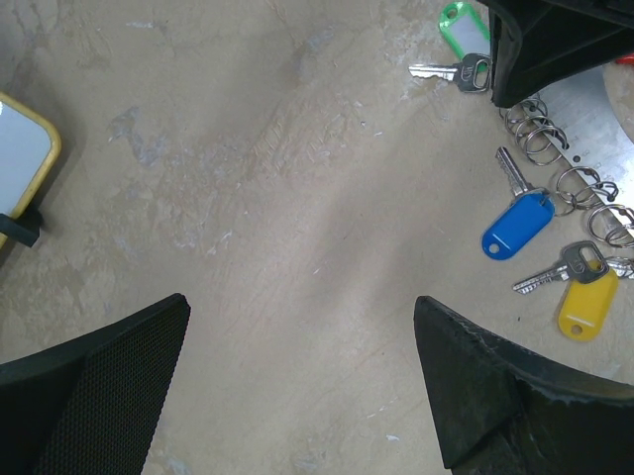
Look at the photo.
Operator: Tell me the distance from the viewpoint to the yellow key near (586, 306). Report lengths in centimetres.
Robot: approx. 22.8 cm
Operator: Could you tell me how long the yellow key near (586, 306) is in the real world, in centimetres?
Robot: approx. 3.7 cm
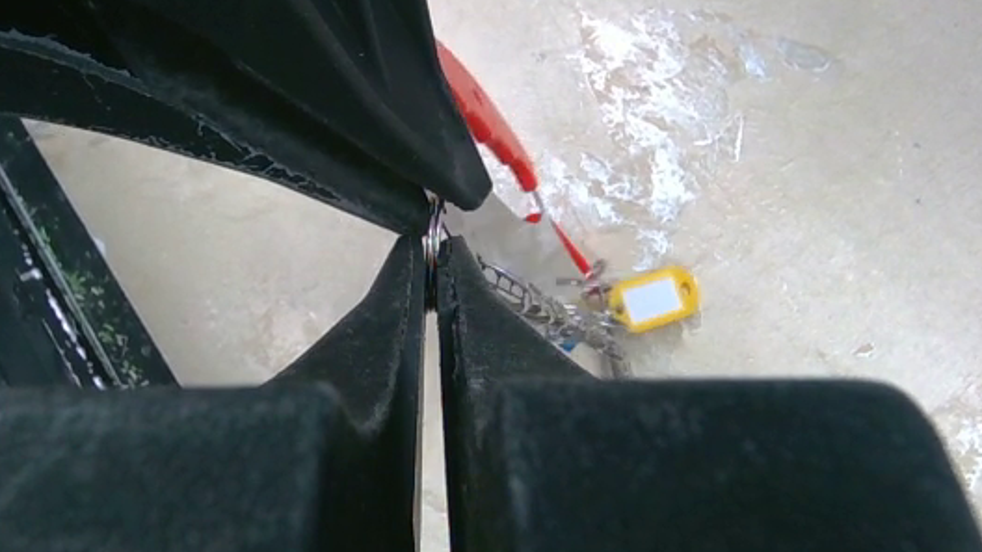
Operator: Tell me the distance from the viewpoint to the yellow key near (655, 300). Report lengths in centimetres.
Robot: approx. 31.4 cm
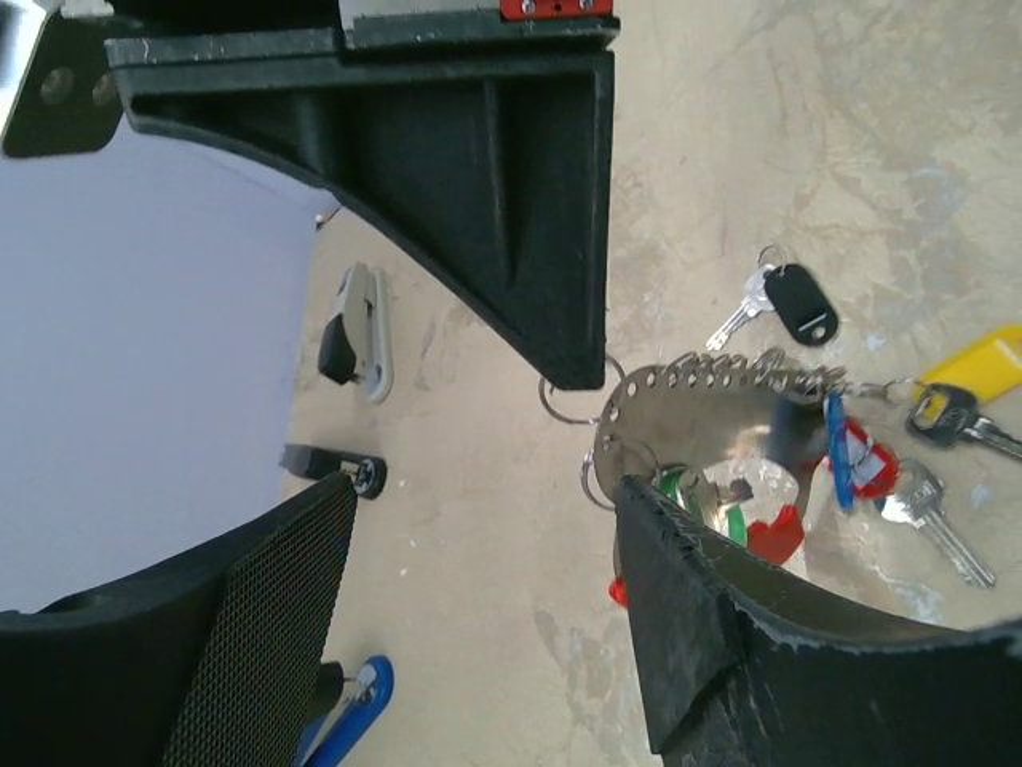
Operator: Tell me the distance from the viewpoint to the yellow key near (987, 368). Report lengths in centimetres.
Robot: approx. 23.6 cm
